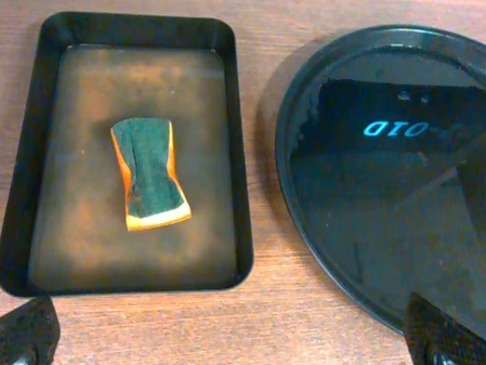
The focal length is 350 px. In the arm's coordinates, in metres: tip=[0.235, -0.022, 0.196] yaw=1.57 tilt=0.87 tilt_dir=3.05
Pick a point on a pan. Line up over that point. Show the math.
Pan: pixel (27, 188)
Where the gripper would land: (202, 330)
Gap right in the image ≈ -0.151 m
Gap up in the image ≈ 0.107 m
Image right, in the arm's axes = (cos(yaw), sin(yaw)) = (cos(1.57), sin(1.57)) = (0.001, 1.000)
Image up, in the arm's axes = (-sin(yaw), cos(yaw)) = (-1.000, 0.001)
Move = gap right · image right + gap up · image up = -0.151 · (0.001, 1.000) + 0.107 · (-1.000, 0.001) = (-0.107, -0.151) m
New position = tip + move = (0.235, -0.022) + (-0.107, -0.151) = (0.128, -0.173) m
Distance to move = √((-0.107)² + (-0.151)²) = 0.185 m
Lined up already (within 0.02 m)? 0.185 ≥ 0.02, so no
